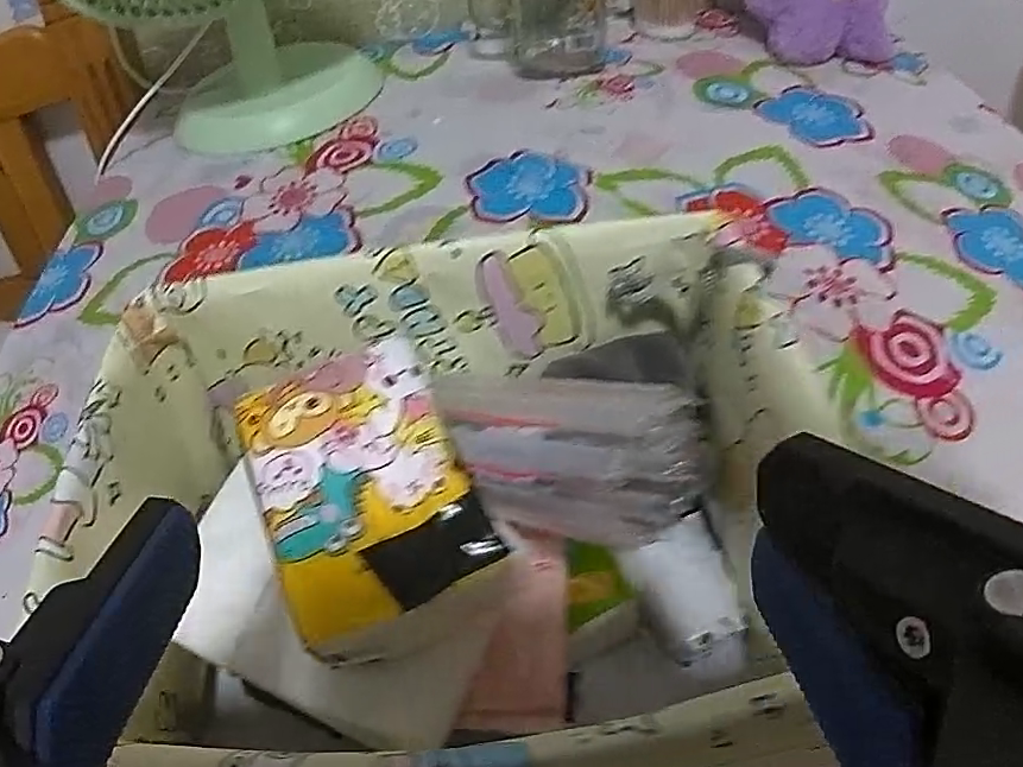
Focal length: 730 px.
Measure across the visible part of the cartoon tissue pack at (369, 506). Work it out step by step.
Real size ≈ 4.9 cm
Opposite edges: (271, 547), (462, 468)
Apparent size = sqrt((462 - 271)^2 + (547 - 468)^2) = 207 px
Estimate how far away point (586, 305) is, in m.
0.233
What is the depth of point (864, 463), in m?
0.082
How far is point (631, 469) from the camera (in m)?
0.169
